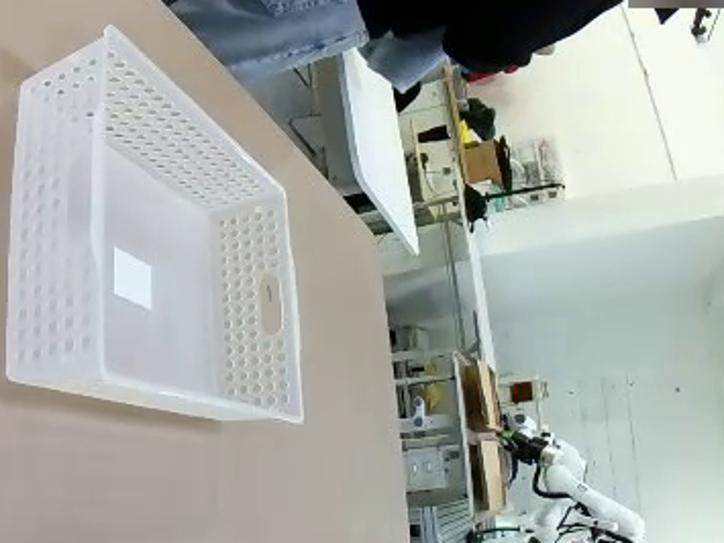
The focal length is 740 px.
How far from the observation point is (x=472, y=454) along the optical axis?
2816 millimetres

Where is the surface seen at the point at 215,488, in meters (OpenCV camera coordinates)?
(-0.116, 0.171, 0.560)

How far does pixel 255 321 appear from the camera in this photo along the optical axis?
62.3cm

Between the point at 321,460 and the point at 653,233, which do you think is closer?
the point at 321,460

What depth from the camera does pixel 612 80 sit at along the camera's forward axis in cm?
428.6

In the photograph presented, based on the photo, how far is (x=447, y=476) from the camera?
316.8cm

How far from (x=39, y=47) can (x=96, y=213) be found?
0.17 meters

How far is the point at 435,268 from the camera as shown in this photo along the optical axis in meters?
4.18

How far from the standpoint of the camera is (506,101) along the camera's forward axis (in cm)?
449.9

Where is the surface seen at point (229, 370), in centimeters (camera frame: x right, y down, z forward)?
(-11.2, 8.3, 61.7)

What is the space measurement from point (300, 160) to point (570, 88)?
12.504 ft

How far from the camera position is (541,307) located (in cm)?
485.5

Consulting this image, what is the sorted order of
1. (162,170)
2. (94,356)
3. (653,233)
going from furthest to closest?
(653,233) → (162,170) → (94,356)

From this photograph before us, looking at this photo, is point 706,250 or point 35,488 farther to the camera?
point 706,250

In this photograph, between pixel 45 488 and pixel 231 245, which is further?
pixel 231 245

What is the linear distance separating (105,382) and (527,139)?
14.246 feet

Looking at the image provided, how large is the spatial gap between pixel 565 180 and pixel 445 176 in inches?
33.74

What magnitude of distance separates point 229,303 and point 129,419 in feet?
0.60

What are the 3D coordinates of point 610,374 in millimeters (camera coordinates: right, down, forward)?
(1634, 640, 4627)

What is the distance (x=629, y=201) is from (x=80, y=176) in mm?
4297

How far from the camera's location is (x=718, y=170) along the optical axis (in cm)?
408.4

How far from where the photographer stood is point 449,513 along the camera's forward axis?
322.7 centimetres

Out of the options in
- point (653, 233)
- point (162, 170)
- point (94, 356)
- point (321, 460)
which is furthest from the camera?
point (653, 233)
